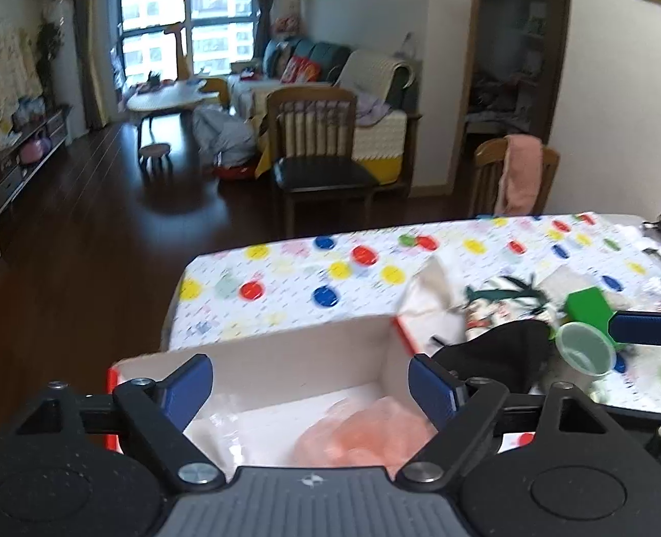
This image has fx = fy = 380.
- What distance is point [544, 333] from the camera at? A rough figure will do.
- 0.4 m
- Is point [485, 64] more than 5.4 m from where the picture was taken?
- nope
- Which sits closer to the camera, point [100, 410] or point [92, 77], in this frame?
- point [100, 410]
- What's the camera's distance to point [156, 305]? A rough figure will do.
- 1.5 m
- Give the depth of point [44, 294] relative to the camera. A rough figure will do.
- 1.5 m
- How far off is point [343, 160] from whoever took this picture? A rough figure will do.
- 1.8 m
